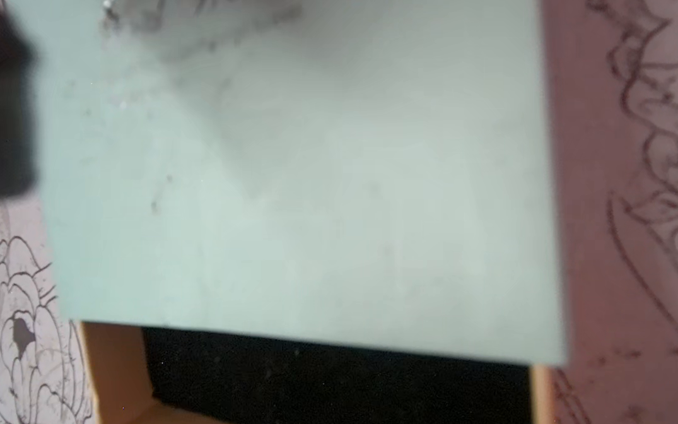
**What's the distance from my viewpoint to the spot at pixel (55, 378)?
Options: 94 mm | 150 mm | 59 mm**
150 mm

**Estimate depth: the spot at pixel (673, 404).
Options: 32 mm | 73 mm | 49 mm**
73 mm

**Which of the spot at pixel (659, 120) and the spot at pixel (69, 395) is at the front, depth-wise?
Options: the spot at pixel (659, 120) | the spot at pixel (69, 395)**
the spot at pixel (659, 120)

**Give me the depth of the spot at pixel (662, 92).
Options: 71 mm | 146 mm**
71 mm

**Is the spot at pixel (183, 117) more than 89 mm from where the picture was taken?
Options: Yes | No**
No

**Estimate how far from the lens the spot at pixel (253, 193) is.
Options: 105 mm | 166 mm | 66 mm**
66 mm

